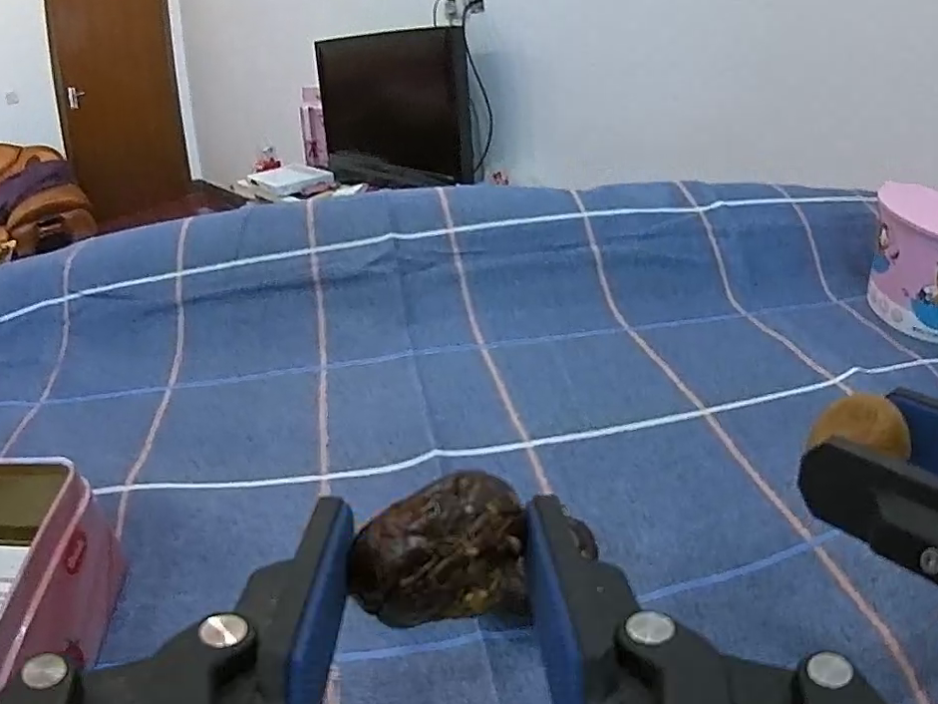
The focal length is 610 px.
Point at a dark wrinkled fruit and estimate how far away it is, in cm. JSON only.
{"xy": [440, 561], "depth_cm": 10.2}
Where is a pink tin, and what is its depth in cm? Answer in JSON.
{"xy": [81, 556], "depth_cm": 17.5}
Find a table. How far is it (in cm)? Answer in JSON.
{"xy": [554, 317], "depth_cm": 36.2}
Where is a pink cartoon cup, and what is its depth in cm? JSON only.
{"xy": [930, 274], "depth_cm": 29.8}
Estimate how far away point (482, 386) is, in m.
0.306
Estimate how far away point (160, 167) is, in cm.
390.2
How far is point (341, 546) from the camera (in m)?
0.106
